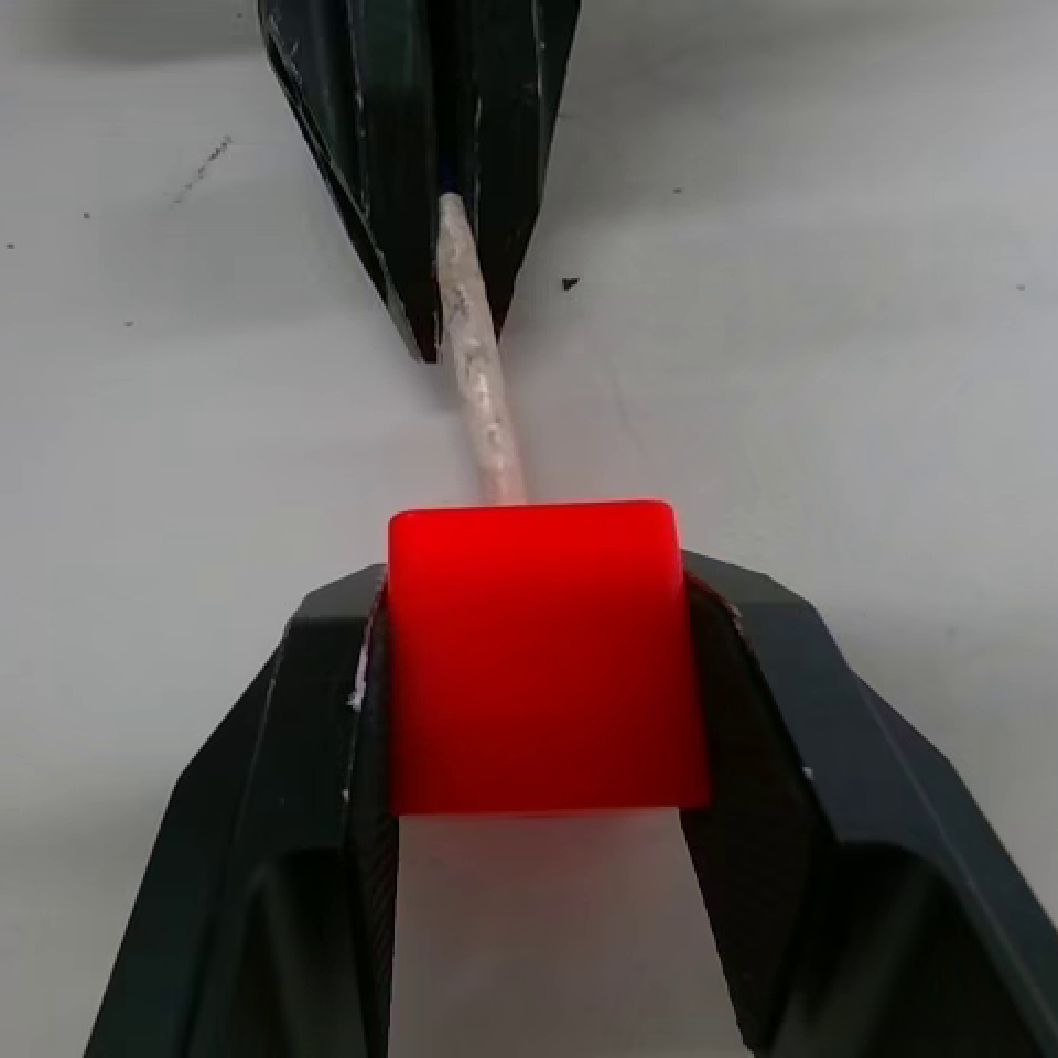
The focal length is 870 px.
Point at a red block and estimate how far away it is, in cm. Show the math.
Pixel: (543, 682)
Edge pixels: (538, 504), (550, 811)
Apparent size = √((550 − 538)² + (811 − 504)²) = 307 px
Physical size ≈ 2.8 cm
Distance from the camera = focal length × physical size ÷ apparent size = 870 × 2.8 ÷ 307 = 7.9 cm
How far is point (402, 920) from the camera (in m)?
0.08
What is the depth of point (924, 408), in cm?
10.8
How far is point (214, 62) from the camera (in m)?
0.13
